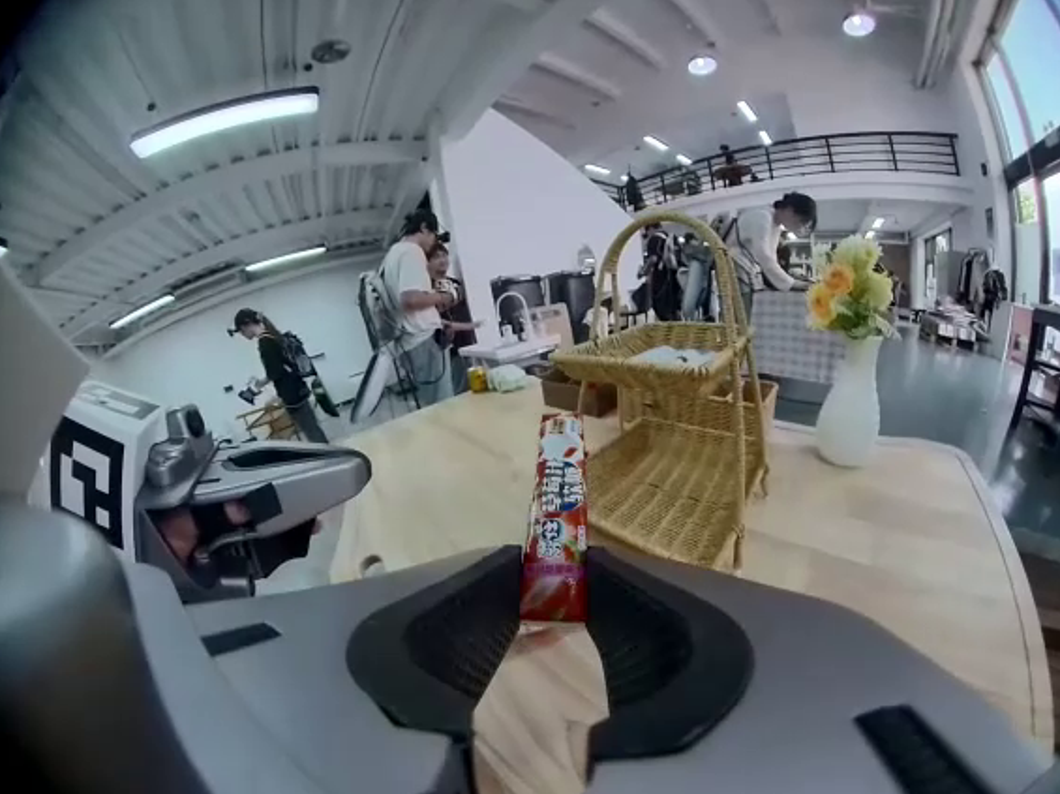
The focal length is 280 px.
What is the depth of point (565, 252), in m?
3.35
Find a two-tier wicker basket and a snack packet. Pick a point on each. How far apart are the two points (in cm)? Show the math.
Two-tier wicker basket: at (670, 487), depth ~ 36.0 cm
Snack packet: at (554, 554), depth ~ 11.0 cm
Difference across the image ~ 15.8 cm
Depth difference = 36.0 - 11.0 = 25.0 cm
Total distance = sqrt(difference across the image**2 + depth difference**2) = sqrt(15.8**2 + 25.0**2) = 29.6 cm
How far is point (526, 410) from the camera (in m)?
0.78
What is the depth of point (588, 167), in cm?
502.9
